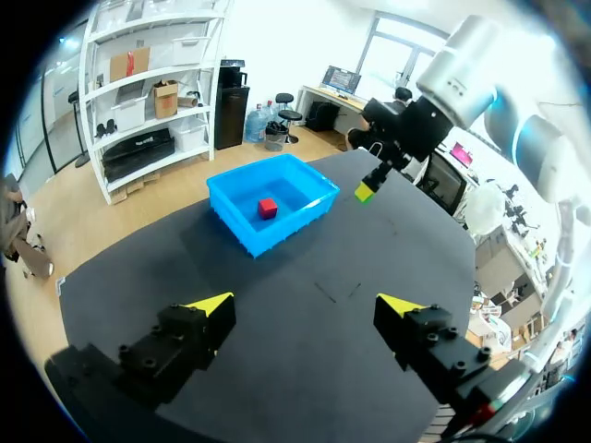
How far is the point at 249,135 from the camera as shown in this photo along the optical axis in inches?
78.48

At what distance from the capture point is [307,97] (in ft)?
7.975

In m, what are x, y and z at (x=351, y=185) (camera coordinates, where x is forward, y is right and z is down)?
(0.578, 0.145, -0.126)

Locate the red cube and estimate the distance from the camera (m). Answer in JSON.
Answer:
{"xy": [268, 208], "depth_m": 0.370}

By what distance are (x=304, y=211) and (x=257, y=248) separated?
10.2 cm

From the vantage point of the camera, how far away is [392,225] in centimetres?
49.7

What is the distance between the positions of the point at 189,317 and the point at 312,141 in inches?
105.54

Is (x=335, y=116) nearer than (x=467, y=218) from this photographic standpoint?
No

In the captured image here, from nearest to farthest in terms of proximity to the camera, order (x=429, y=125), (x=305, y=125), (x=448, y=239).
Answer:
(x=429, y=125) → (x=448, y=239) → (x=305, y=125)

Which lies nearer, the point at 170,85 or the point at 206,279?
the point at 206,279

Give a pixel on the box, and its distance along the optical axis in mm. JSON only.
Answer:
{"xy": [249, 235], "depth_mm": 288}

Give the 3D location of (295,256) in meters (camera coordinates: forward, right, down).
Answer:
(0.354, -0.015, 0.056)

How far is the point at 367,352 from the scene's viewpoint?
257mm

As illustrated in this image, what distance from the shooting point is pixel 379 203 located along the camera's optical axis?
551mm

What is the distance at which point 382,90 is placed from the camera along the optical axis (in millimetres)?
2595

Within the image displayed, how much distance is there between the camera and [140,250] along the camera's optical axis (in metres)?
0.265

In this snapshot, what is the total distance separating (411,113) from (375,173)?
0.097 meters

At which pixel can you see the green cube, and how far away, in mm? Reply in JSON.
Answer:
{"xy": [365, 193], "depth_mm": 271}

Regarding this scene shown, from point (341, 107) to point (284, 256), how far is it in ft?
10.331

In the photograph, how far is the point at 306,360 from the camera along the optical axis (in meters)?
0.229
